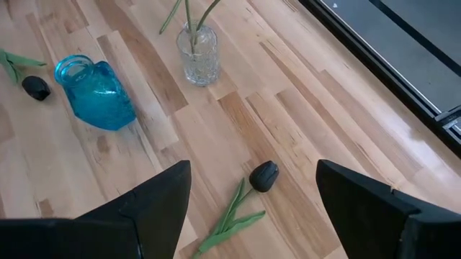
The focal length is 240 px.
**Question:** Which horizontal direction in the image must a gripper holding the blue vase at pixel 98,97 go to deliver it to the stem at pixel 168,21, left or right?
**Answer:** right

**Question:** If I put my fingers on the right side of the stem at pixel 168,21, from the camera's view, are they between the stem at pixel 168,21 and the blue vase at pixel 98,97?
**Answer:** no

**Question:** If the camera may only move in a straight line, which of the stem at pixel 168,21 or the blue vase at pixel 98,97 is the shorter trip to bump?
**Answer:** the blue vase

**Question:** Stretching a string straight from the camera to each, which of the stem at pixel 168,21 or the blue vase at pixel 98,97 needs less string?
**Answer:** the blue vase

**Question:** If pixels are streamed from the bottom row upward, does the stem at pixel 168,21 arrive before the blue vase at pixel 98,97?
**Answer:** no

